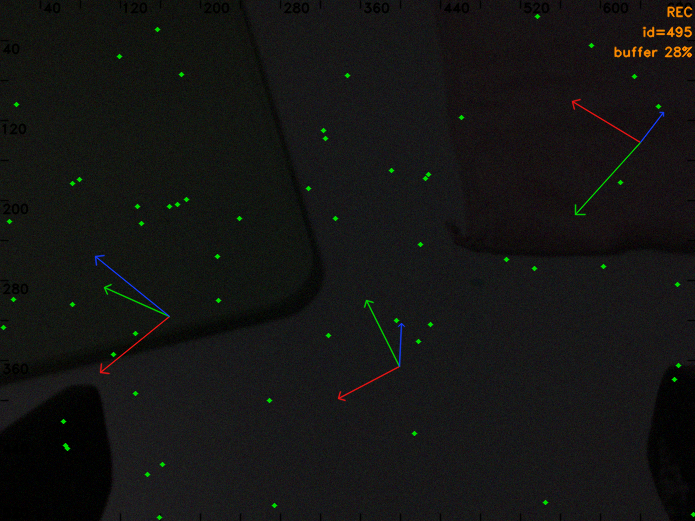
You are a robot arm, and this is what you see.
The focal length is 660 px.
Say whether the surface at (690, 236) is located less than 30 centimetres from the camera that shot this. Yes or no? no
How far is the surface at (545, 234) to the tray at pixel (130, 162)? approximately 28.8 centimetres
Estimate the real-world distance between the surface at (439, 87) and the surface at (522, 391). approximately 24.1 centimetres
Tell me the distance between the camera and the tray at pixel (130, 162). approximately 46.9 centimetres
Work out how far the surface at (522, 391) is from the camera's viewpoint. approximately 37.3 centimetres
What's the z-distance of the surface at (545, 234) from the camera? approximately 42.1 centimetres
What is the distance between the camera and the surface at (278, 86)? approximately 50.7 centimetres
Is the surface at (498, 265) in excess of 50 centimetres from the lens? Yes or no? no
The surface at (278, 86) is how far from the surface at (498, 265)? approximately 22.0 centimetres
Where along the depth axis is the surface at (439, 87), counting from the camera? approximately 49.9 centimetres
